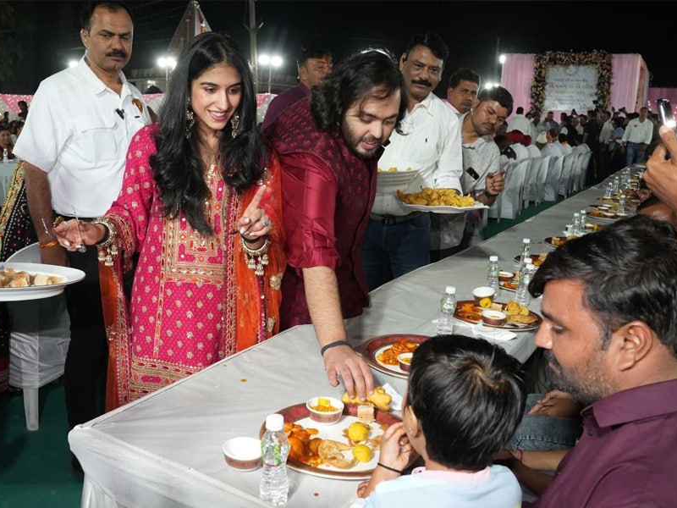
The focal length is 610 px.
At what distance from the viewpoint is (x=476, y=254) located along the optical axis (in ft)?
10.8

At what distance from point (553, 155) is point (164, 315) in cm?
897

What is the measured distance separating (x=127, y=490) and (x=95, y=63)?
1.98 meters

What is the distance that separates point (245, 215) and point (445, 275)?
1260 millimetres

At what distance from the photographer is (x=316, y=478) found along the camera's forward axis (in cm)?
117

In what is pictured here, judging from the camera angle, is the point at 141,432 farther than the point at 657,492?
Yes

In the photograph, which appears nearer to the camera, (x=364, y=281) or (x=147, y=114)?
(x=364, y=281)

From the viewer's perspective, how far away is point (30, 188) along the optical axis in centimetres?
246

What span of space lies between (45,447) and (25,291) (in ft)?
3.66

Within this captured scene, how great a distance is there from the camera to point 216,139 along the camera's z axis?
200cm

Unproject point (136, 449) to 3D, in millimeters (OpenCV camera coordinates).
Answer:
(-395, 382, 1191)

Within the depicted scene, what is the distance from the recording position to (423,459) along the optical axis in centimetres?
121

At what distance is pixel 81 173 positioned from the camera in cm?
249

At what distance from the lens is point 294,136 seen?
6.63ft

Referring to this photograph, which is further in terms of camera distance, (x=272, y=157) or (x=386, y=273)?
(x=386, y=273)

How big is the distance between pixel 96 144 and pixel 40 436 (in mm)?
1315

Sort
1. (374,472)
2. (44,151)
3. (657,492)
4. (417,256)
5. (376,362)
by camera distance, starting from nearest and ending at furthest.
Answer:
(657,492) < (374,472) < (376,362) < (44,151) < (417,256)

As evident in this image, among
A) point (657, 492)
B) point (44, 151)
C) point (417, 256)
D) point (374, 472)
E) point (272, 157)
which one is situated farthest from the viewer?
point (417, 256)

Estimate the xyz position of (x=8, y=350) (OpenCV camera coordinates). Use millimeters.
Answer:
(-1535, 447, 2823)

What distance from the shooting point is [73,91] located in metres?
2.48

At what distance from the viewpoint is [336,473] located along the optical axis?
3.80 ft

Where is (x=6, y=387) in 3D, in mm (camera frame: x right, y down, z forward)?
(-1599, 642, 2919)

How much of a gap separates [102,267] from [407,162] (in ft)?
6.35
